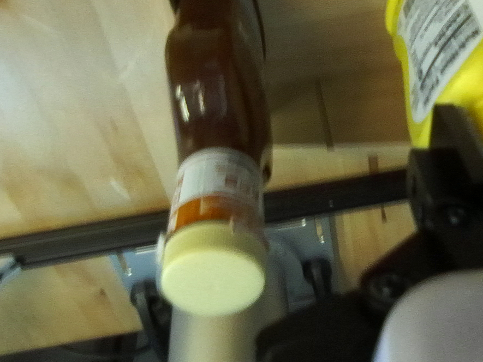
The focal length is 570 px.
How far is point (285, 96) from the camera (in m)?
0.379
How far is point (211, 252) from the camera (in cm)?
19.8
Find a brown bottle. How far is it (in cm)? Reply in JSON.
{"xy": [211, 277], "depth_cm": 20.4}
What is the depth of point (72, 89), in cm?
38.1
